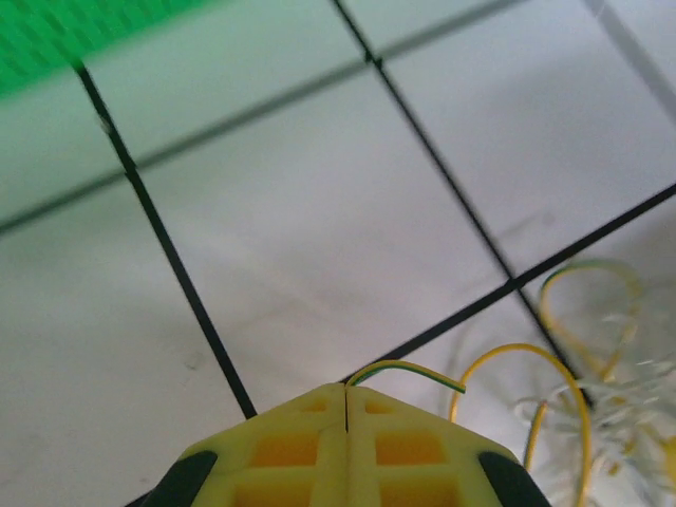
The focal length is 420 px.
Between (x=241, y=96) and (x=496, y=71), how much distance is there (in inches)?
3.96

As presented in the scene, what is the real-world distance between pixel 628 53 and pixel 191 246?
191mm

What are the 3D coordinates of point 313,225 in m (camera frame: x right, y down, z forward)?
(-0.008, -0.011, 0.146)

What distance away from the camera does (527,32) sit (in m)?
0.170

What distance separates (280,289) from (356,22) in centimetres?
11.0

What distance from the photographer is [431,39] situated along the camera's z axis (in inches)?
6.52

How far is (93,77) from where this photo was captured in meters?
0.152

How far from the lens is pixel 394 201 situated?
0.493 ft

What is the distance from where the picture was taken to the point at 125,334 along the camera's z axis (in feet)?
0.441

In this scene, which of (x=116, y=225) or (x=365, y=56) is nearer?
(x=116, y=225)

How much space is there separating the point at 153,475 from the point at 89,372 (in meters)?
0.038

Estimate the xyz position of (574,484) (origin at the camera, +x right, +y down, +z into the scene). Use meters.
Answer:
(0.077, 0.074, 0.134)

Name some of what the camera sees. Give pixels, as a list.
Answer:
- yellow-green wire (406, 365)

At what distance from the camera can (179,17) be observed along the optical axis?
6.08 inches

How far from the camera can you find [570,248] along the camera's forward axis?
15.1 cm

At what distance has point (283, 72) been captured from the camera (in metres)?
0.158

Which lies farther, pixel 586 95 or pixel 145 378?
pixel 586 95

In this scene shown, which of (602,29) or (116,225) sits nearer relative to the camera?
(116,225)
